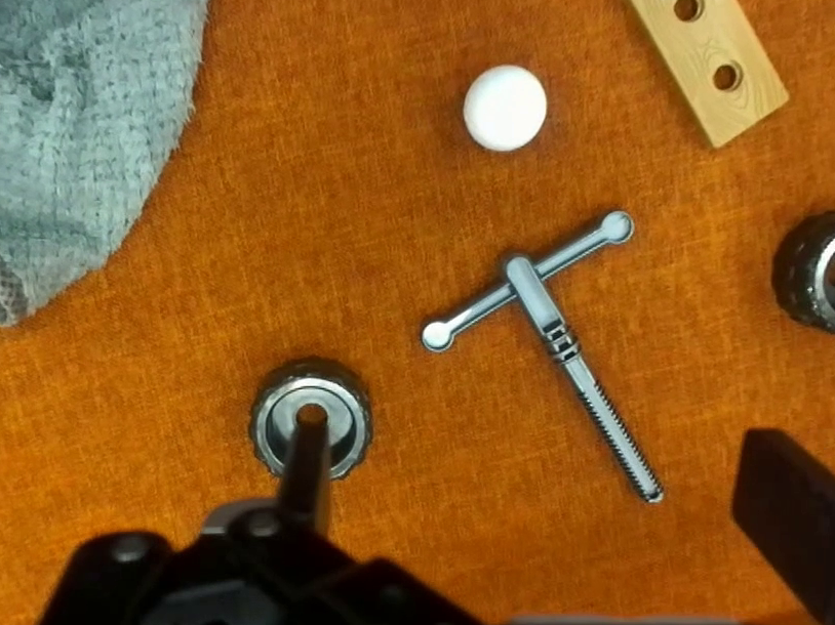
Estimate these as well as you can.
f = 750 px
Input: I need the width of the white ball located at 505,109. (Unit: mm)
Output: Just about 37 millimetres.
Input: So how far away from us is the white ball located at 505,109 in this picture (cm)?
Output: The depth is 32.6 centimetres.
